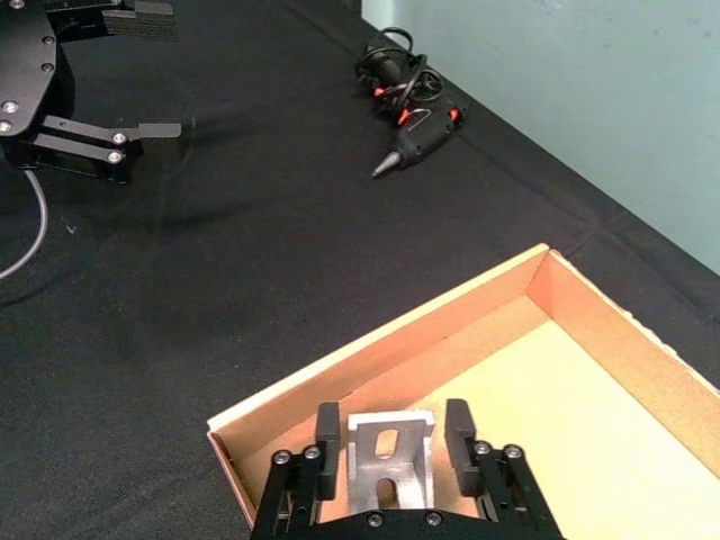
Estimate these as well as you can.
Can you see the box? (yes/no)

Yes.

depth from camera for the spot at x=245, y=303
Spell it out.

Twenty-six centimetres.

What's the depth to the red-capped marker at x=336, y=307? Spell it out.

Not in frame.

